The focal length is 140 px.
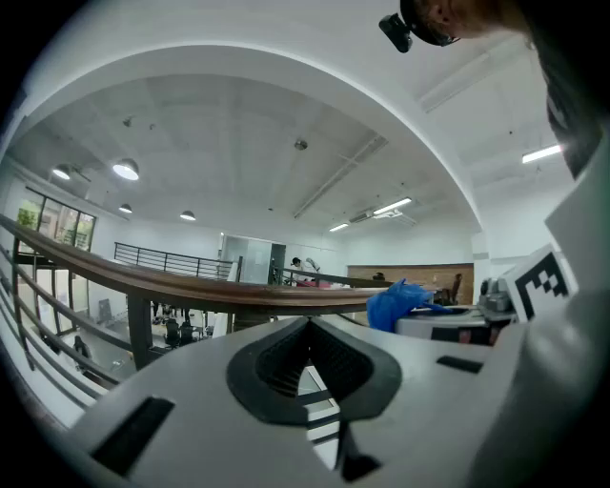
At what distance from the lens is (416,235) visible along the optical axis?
425.1cm

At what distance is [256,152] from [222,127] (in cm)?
103.8

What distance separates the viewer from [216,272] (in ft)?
18.604

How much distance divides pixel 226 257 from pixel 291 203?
469.4 centimetres

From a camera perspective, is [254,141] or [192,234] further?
[192,234]

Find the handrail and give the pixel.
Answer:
[191, 286]

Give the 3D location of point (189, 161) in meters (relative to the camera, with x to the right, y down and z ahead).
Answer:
(-3.554, -2.519, 3.208)

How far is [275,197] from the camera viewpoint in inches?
219.30

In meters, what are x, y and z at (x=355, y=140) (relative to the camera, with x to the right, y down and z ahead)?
(0.964, -2.179, 2.518)

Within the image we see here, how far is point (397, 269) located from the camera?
189.21 inches

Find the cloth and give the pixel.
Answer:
(396, 305)

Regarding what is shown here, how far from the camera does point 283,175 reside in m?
4.079

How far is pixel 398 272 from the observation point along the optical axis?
474.1 centimetres

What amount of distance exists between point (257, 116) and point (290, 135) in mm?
770

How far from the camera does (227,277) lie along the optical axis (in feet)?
19.202

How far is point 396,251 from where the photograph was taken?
4.920 meters

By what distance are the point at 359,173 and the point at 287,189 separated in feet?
8.332

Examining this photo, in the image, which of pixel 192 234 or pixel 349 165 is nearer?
pixel 349 165

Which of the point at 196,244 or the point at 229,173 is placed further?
the point at 196,244
